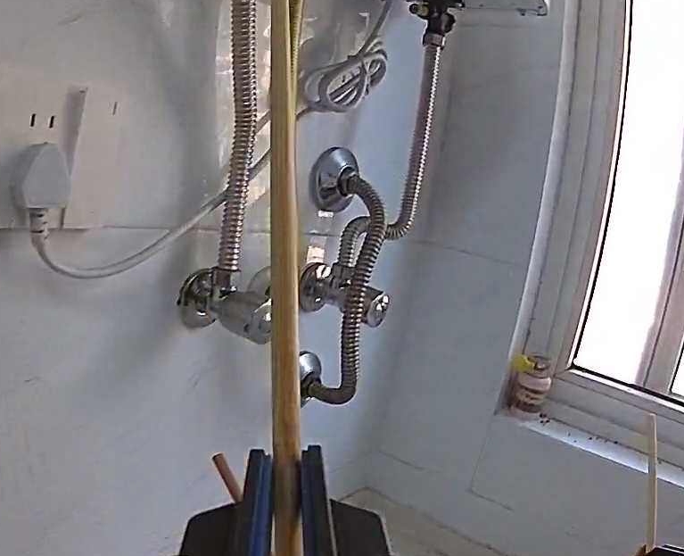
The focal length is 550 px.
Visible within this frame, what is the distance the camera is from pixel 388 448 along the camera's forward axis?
29.57 inches

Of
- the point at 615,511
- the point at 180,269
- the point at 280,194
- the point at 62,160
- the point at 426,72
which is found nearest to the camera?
the point at 280,194

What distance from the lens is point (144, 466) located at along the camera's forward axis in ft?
1.355

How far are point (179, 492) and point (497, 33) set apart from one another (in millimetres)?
646

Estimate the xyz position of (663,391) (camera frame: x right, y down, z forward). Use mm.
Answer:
(435, 139, 636)

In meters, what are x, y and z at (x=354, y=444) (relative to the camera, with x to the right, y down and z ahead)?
(0.018, 0.219, 0.700)

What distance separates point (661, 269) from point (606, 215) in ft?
0.335

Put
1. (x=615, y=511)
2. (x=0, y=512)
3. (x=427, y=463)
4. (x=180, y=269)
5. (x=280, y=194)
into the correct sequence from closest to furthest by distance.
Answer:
1. (x=280, y=194)
2. (x=0, y=512)
3. (x=180, y=269)
4. (x=615, y=511)
5. (x=427, y=463)

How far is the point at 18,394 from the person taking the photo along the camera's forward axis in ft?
1.009

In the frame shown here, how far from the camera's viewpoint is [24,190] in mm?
263

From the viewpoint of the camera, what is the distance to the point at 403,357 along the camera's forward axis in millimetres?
735

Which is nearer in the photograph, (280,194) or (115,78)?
(280,194)

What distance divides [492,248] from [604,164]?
0.193m

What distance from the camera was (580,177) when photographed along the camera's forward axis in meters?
0.657

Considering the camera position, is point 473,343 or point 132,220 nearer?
point 132,220

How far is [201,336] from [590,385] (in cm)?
50.2

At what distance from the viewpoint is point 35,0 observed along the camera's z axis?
257 millimetres

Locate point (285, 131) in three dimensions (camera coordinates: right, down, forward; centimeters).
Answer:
(-1.4, -3.8, 13.8)

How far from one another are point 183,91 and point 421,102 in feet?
0.818

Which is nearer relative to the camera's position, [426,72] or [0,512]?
[0,512]

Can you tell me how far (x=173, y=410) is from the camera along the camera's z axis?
427 millimetres

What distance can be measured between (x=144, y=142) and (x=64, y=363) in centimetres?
16.0

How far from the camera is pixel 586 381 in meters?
0.659
